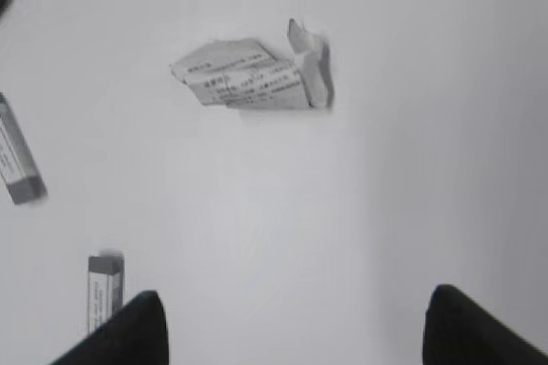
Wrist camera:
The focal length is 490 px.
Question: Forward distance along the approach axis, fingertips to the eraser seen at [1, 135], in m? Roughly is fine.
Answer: 0.19 metres

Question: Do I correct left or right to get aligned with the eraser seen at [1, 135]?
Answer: left

